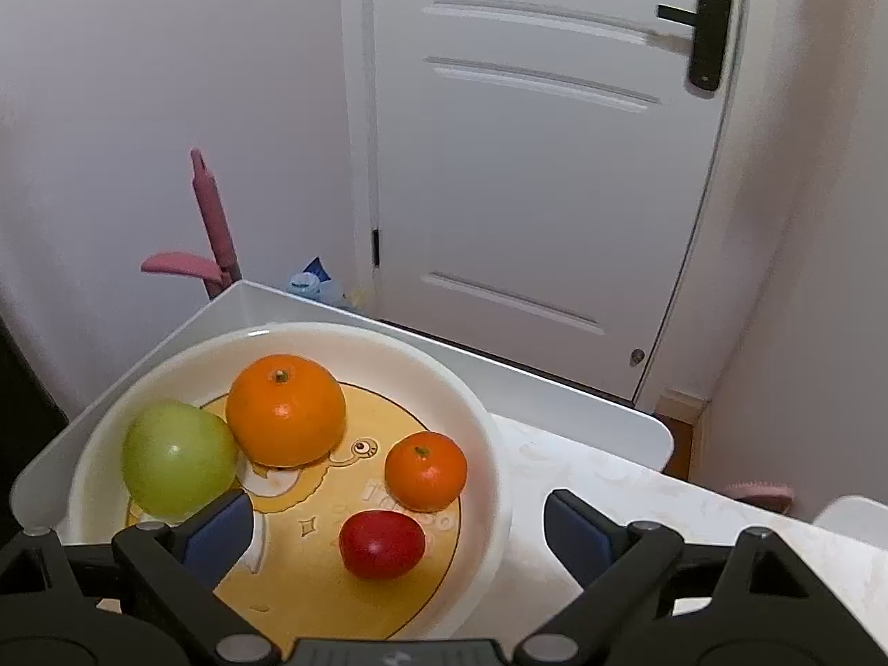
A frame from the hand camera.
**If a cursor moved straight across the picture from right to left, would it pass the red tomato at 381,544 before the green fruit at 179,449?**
yes

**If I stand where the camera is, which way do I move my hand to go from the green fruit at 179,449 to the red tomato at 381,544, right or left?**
right

